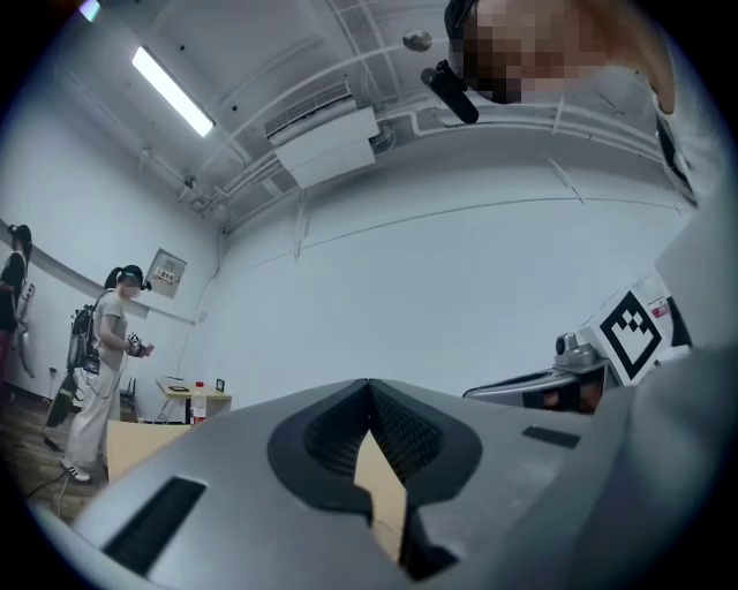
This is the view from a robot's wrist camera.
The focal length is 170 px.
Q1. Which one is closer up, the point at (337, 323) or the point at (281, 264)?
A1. the point at (337, 323)

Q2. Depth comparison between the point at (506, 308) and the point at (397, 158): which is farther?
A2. the point at (397, 158)

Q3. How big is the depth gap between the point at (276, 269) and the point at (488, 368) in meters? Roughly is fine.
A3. about 0.9 m

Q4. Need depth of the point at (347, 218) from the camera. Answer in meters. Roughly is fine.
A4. about 1.6 m

